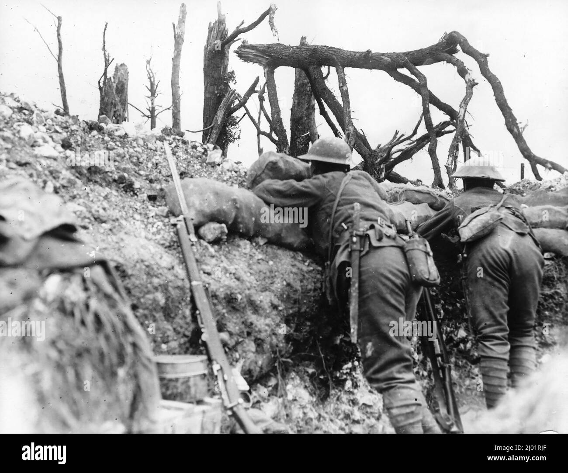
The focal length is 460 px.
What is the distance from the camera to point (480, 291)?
390cm

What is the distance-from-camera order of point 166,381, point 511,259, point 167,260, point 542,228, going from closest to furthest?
point 166,381 → point 167,260 → point 511,259 → point 542,228

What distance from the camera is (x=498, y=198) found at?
4367 millimetres

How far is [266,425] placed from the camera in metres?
2.94

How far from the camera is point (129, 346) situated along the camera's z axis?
2.51 m

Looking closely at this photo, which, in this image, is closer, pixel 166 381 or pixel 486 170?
pixel 166 381

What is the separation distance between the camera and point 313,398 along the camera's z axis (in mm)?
3674

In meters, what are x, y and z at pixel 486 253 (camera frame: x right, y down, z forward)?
(1.74, 0.15, 3.91)

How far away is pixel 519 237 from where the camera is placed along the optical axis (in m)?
3.97

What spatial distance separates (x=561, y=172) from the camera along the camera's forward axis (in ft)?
20.1

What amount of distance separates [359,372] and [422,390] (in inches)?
27.5

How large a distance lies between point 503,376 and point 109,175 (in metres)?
3.62

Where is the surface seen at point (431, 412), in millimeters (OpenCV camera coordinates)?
(1282, 1527, 3965)

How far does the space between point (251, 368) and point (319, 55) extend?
546cm

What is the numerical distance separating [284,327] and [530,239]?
7.61 ft

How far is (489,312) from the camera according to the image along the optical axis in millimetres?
3863

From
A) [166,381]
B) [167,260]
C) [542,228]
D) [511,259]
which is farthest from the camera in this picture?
[542,228]

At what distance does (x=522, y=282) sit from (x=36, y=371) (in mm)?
3648

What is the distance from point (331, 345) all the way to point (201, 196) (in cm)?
169

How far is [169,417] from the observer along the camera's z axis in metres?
2.53

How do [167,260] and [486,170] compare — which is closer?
[167,260]

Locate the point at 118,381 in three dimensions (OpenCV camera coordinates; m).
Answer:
(-0.88, 0.77, 2.43)

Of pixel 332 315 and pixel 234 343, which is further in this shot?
pixel 332 315
